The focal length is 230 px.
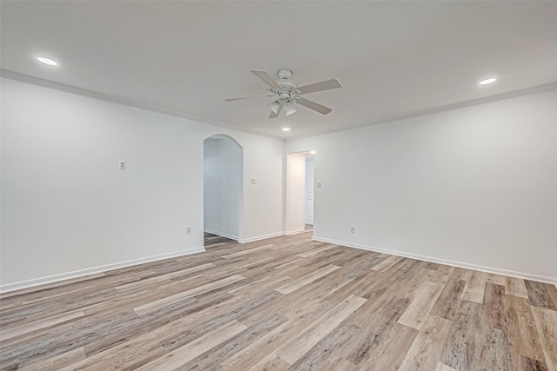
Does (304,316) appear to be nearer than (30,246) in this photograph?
Yes

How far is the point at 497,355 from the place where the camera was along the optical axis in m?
1.65

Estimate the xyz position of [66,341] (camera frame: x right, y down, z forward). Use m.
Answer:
(-1.68, 1.24, 1.80)

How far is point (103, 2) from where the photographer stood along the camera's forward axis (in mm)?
1580

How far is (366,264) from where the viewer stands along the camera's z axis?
11.8 feet

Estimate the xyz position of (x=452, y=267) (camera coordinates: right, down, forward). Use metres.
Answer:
(2.67, 1.25, 3.48)

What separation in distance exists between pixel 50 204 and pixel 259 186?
11.4 feet

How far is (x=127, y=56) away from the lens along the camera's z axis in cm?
223

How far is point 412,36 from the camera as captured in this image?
1.90 metres

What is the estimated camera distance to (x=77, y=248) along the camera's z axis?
3043 millimetres

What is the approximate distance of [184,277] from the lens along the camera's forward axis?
121 inches

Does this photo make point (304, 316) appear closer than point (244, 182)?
Yes

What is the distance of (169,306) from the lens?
2330mm

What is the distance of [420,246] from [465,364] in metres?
2.55

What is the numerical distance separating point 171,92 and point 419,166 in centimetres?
405

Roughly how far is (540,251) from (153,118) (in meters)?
5.83

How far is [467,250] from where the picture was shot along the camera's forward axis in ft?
11.3

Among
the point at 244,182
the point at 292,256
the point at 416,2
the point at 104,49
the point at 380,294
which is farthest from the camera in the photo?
the point at 244,182

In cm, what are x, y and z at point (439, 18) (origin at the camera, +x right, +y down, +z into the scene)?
(121, -126, 171)

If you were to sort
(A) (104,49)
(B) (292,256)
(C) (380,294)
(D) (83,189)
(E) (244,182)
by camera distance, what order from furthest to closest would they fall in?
(E) (244,182) > (B) (292,256) > (D) (83,189) > (C) (380,294) > (A) (104,49)

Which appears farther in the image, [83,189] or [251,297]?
[83,189]

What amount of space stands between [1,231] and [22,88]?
168 cm

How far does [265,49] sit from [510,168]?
362 centimetres
